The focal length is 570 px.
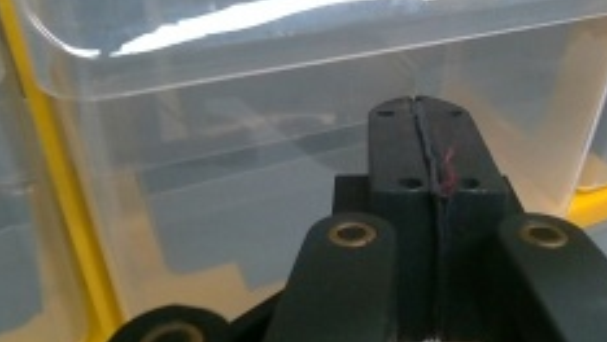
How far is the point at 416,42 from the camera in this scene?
0.095 meters

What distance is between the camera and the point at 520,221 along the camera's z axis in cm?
7.6

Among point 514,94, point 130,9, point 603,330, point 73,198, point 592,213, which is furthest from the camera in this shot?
point 592,213

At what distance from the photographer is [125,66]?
0.265 ft

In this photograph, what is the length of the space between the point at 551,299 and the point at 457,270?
24mm

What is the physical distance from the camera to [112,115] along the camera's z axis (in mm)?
98

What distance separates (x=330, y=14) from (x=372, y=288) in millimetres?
44

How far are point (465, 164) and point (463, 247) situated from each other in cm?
1.4

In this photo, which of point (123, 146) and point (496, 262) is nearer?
point (496, 262)

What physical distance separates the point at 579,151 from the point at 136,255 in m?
0.117

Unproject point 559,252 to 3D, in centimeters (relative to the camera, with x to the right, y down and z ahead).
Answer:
(3.2, 1.0, 6.9)

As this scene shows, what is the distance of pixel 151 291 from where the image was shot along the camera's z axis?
12.4 cm

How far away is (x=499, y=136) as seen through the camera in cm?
13.8

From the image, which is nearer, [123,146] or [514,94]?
[123,146]

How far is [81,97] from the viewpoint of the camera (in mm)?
81

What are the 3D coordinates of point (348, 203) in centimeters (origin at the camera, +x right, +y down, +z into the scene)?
(0.8, 0.5, 9.3)

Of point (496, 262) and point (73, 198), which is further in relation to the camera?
point (73, 198)

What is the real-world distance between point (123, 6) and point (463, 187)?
0.054 metres

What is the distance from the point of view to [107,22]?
7.7cm

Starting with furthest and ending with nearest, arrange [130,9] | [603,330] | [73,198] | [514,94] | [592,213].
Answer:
[592,213] → [514,94] → [73,198] → [130,9] → [603,330]

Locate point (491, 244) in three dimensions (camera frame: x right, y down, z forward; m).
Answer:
(0.026, 0.010, 0.076)

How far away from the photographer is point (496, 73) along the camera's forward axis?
12.2cm
